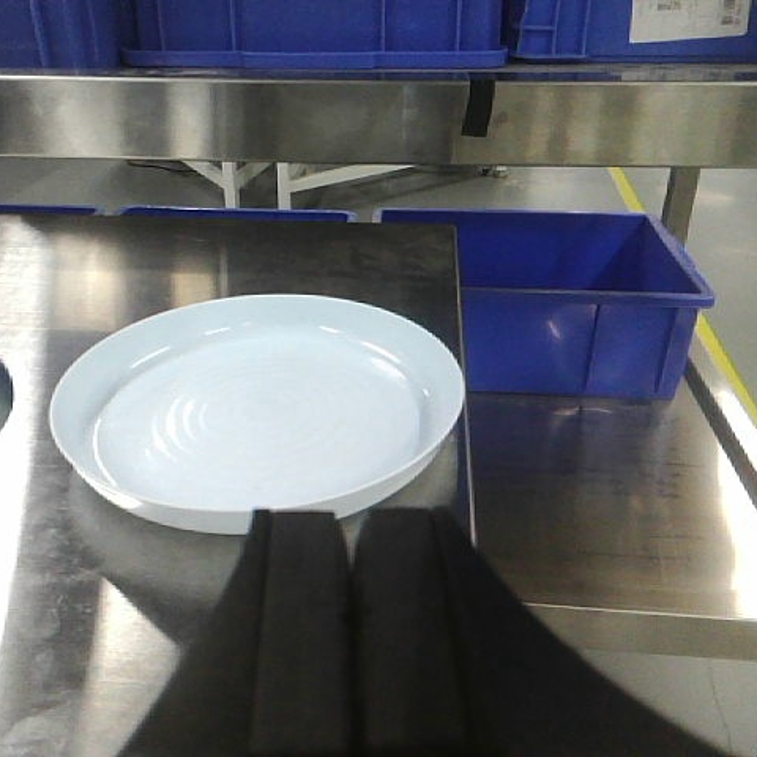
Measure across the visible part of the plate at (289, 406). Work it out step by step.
Real size ≈ 17.7 cm
Endpoints: (58, 443), (461, 379)
Apparent size = √((461 - 58)² + (443 - 379)²) = 408 px
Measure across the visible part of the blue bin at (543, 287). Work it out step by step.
Real size ≈ 24.7 cm
Endpoints: (542, 391), (545, 213)
Apparent size = √((545 - 542)² + (391 - 213)²) = 178 px
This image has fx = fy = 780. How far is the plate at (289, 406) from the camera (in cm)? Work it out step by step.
Depth = focal length × real size / apparent size = 780 × 17.7 / 408 = 33.8 cm
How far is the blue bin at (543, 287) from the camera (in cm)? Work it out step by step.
Depth = focal length × real size / apparent size = 780 × 24.7 / 178 = 108.2 cm
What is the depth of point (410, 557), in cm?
10.1
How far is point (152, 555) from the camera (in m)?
0.287
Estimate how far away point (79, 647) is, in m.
0.251
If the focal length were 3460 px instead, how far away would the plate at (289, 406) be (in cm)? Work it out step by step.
Depth = focal length × real size / apparent size = 3460 × 17.7 / 408 = 150.1 cm
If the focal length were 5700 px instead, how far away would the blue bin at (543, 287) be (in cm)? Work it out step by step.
Depth = focal length × real size / apparent size = 5700 × 24.7 / 178 = 791.0 cm
